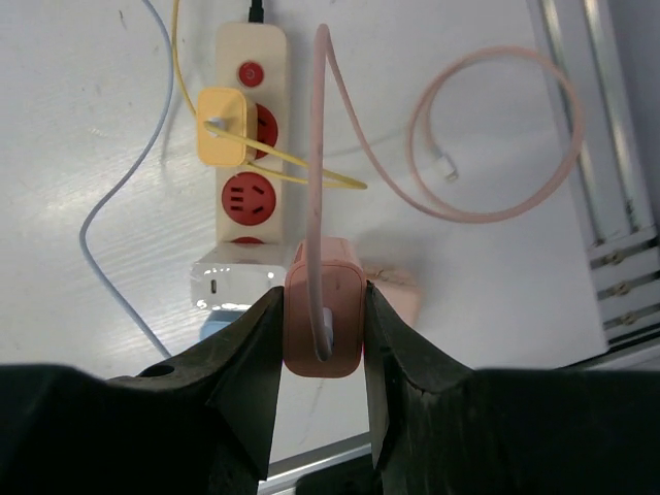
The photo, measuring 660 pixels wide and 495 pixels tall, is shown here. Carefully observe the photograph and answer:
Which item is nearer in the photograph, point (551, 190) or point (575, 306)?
point (551, 190)

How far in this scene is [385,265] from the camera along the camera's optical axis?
32.3 centimetres

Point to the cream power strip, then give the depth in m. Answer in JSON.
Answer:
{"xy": [249, 46], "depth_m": 0.255}

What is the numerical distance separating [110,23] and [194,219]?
145 mm

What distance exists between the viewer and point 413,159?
304mm

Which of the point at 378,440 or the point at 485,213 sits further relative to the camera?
the point at 485,213

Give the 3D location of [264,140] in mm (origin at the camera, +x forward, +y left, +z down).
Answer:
(270, 49, -70)

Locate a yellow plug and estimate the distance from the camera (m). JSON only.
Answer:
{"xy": [225, 126], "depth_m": 0.224}

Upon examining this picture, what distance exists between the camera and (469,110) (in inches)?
11.71

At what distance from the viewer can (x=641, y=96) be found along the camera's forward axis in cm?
31.5

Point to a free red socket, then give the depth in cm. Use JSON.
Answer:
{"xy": [249, 195], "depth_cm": 27.6}

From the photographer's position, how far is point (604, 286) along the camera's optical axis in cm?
34.1

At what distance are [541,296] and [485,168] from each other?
11.8 centimetres

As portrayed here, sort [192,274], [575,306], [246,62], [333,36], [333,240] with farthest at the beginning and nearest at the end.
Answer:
[575,306]
[333,36]
[246,62]
[192,274]
[333,240]

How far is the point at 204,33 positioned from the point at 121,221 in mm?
151

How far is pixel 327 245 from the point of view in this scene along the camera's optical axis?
0.152 metres

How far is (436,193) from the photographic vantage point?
0.311m

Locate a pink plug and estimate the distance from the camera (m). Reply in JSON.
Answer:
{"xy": [330, 334], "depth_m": 0.098}

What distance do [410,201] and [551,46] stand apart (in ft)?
0.496

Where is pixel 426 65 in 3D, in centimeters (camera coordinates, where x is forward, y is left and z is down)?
(28.9, -6.3, -12.9)

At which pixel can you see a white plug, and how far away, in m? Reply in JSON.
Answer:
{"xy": [238, 288], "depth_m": 0.231}

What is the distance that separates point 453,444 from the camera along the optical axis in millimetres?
30
